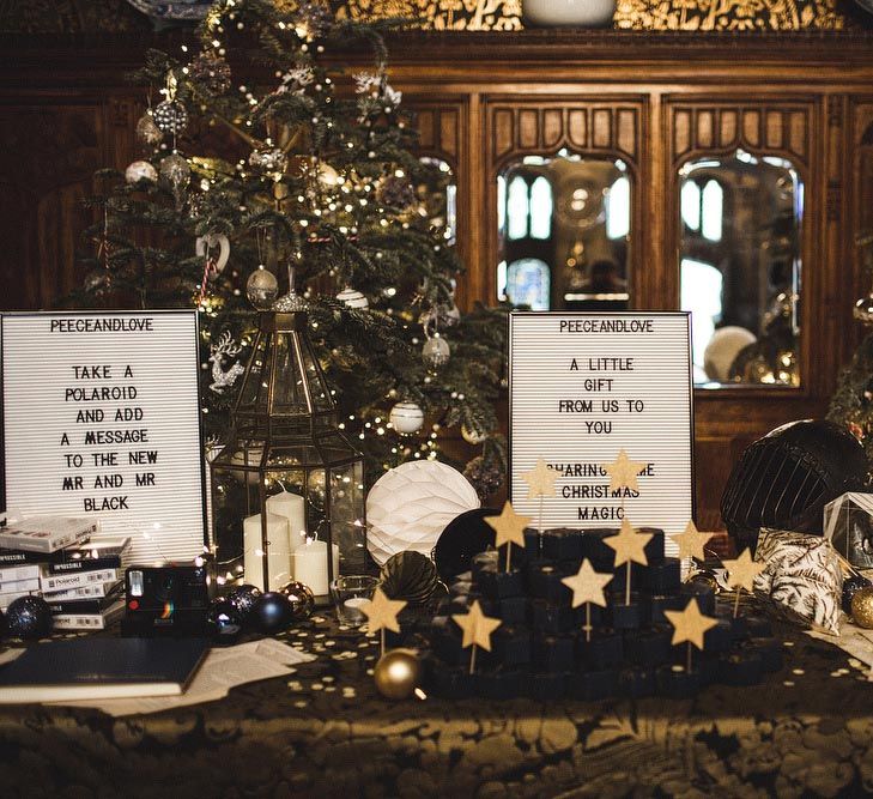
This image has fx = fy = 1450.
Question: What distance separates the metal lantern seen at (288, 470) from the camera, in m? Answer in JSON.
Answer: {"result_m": 2.09}

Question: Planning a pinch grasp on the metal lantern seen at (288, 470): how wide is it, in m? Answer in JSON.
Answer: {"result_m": 0.22}

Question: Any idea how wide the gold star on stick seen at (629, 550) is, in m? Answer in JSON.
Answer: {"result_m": 0.05}

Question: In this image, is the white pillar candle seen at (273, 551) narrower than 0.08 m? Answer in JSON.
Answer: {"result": true}

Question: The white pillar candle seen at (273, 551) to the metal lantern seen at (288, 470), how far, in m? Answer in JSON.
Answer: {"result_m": 0.12}

